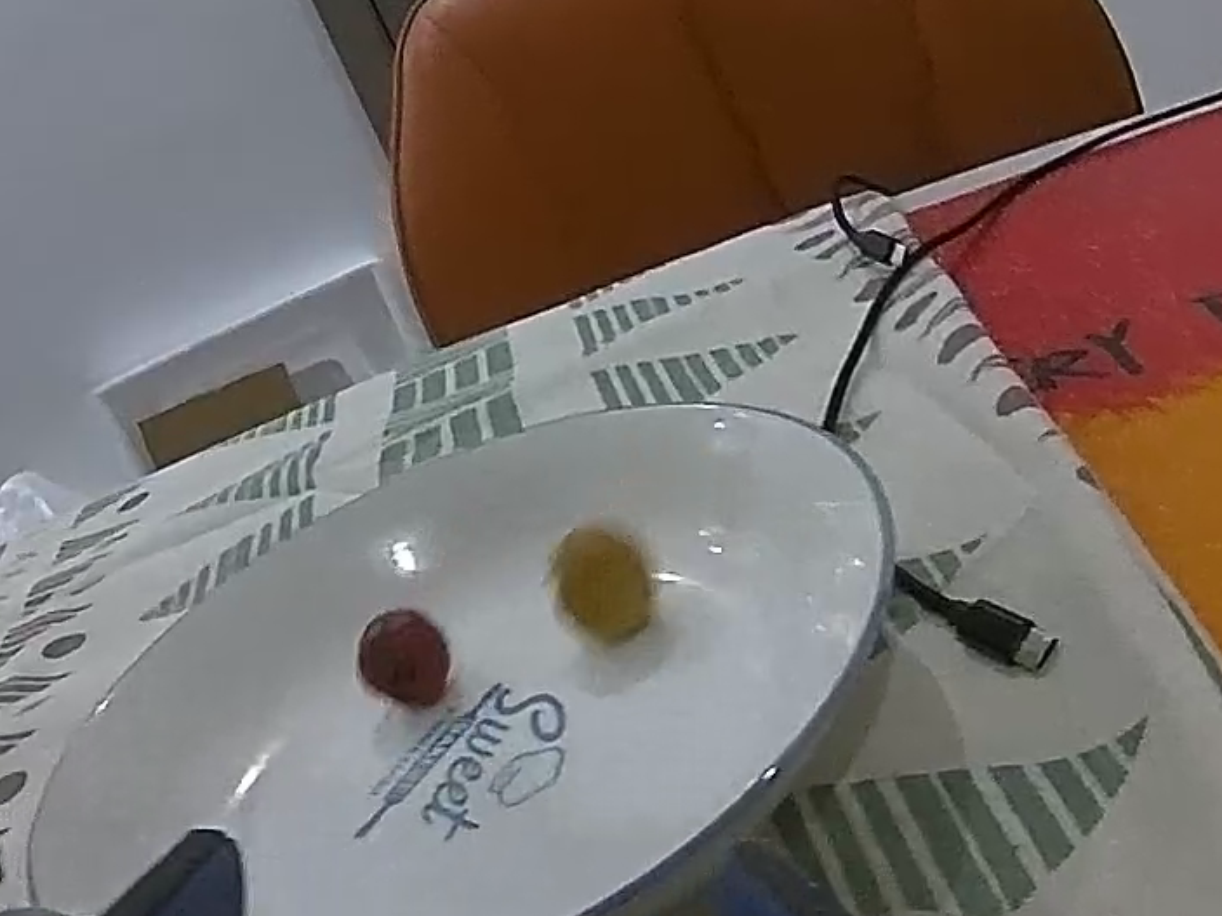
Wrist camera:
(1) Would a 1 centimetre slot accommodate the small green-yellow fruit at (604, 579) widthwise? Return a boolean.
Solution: False
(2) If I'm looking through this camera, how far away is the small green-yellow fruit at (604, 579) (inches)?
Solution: 12.1 inches or so.
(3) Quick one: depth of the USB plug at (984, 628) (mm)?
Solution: I'd say 256 millimetres.
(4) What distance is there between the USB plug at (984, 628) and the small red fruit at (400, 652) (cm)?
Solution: Somewhere around 14.0 centimetres.
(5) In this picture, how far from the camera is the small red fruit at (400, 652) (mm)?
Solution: Somewhere near 319 millimetres.
